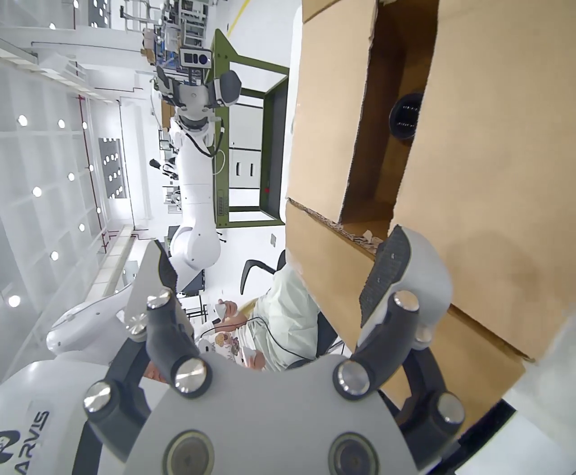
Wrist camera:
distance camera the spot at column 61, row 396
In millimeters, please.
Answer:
about 211 mm
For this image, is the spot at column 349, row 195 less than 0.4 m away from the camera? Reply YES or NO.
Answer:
YES
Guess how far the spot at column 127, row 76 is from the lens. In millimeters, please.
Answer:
about 5181 mm
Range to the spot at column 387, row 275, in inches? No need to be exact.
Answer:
about 3 in
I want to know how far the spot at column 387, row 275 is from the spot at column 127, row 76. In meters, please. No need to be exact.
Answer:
about 7.63 m
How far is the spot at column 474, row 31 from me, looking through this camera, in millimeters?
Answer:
about 109 mm
